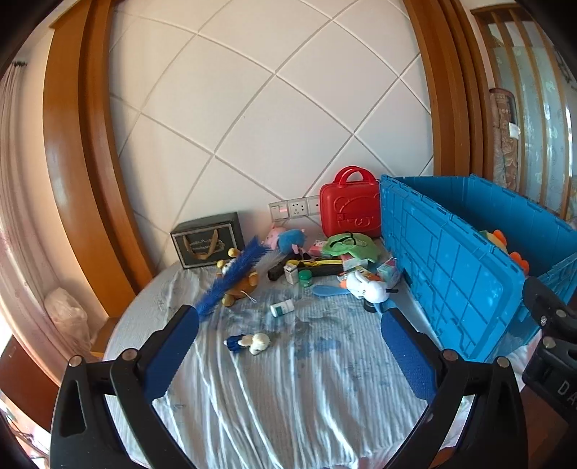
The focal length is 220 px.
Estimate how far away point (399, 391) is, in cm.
33.4
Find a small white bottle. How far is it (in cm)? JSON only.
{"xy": [282, 307], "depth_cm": 59.4}
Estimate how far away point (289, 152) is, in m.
0.870
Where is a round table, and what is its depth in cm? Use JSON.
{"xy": [273, 404], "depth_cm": 36.3}
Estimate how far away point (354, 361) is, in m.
0.430
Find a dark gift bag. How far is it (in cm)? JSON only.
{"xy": [207, 244], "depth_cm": 85.8}
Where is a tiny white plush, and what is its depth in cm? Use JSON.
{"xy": [254, 342], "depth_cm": 48.3}
